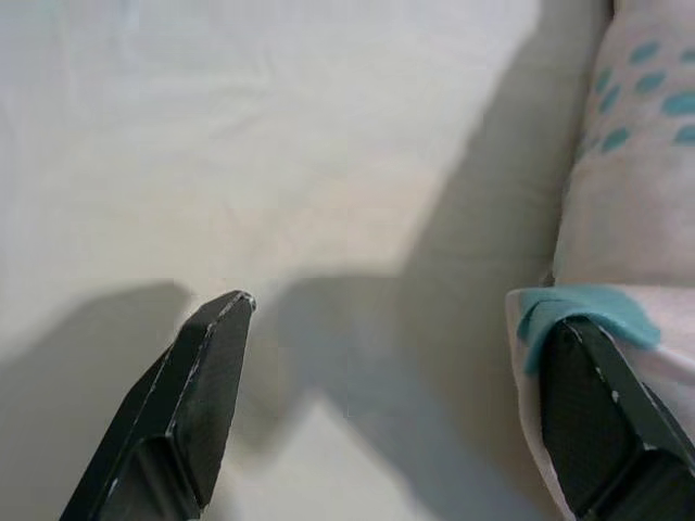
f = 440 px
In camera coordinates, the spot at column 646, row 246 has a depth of 12.8 centimeters.
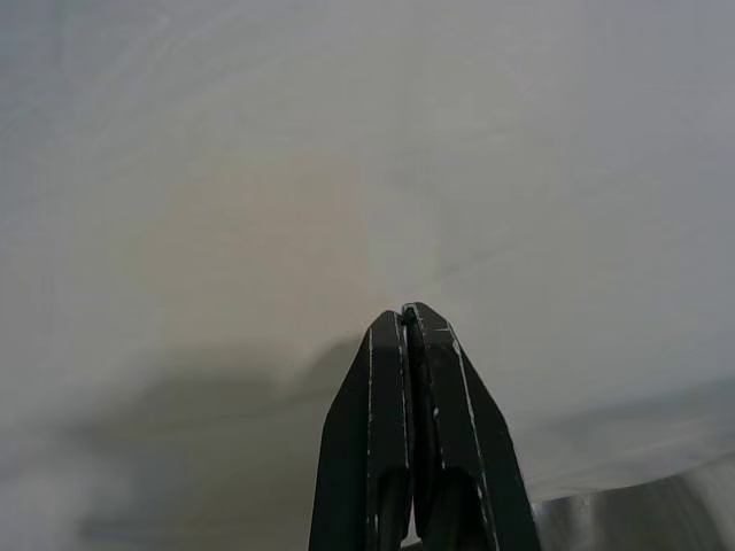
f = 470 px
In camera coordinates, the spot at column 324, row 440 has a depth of 7.0 centimeters.
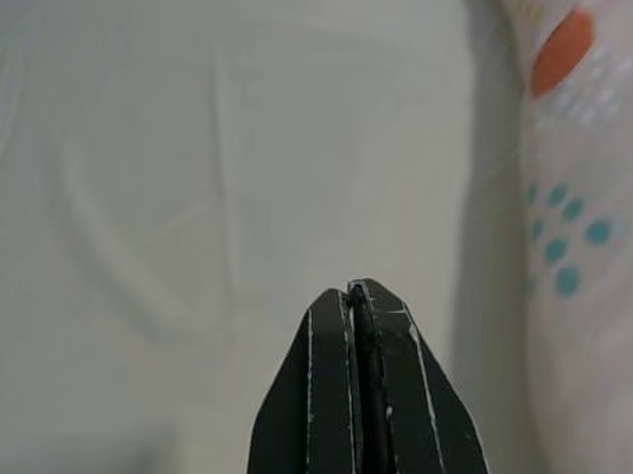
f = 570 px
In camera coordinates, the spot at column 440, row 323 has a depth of 38.2 centimeters.
